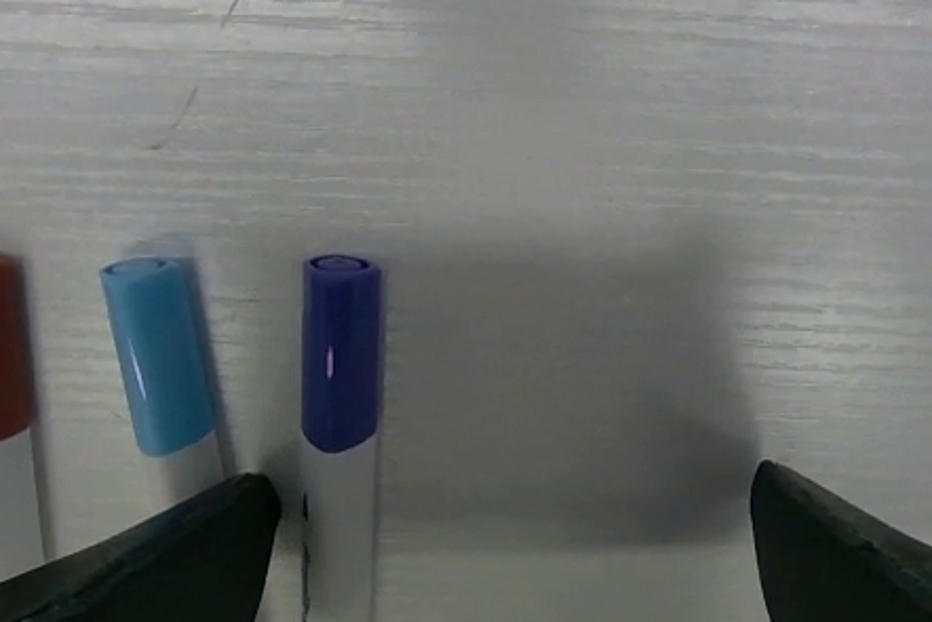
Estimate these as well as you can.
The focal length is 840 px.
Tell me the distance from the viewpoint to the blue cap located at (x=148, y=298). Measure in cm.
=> around 12.9 cm
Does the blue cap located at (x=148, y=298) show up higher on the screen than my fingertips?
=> yes
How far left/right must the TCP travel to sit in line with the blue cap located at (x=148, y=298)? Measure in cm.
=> left: 5.5 cm
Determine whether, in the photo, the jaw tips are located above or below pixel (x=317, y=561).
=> above
